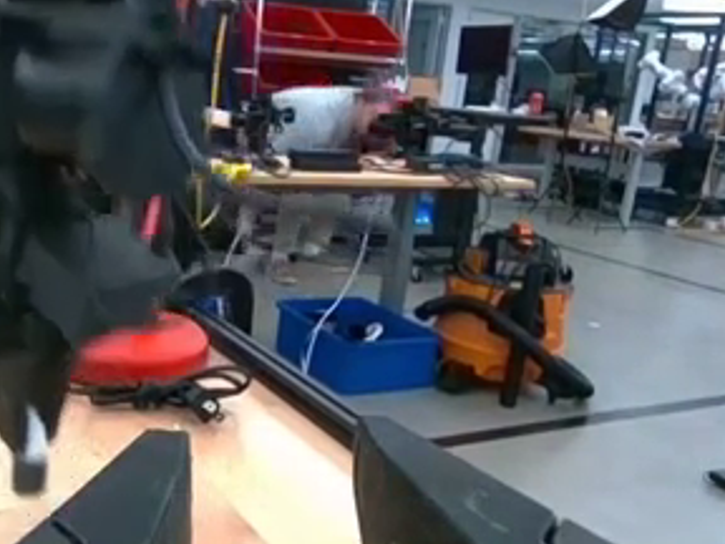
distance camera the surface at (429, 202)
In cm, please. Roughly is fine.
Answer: 382
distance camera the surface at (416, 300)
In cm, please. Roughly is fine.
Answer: 354
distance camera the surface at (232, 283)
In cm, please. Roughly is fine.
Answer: 82
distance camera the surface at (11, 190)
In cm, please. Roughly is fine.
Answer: 34
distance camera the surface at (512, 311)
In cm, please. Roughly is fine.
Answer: 290
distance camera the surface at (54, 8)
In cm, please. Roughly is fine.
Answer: 32
